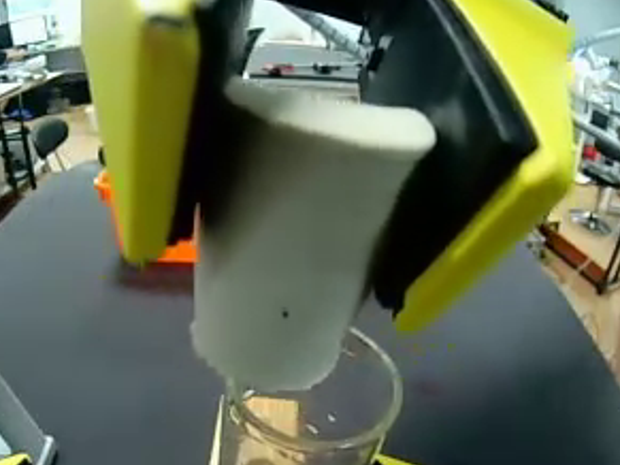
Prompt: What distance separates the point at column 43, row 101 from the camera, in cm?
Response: Around 402.6cm.

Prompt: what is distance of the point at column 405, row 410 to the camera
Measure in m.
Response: The point at column 405, row 410 sits about 0.304m away.

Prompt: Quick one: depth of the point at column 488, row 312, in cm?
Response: The depth is 42.2cm.

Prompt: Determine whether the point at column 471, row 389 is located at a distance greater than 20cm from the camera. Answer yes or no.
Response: yes

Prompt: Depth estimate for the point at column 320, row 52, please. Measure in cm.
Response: 235.9cm from the camera.

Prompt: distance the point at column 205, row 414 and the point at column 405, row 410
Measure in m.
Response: Close to 0.143m.

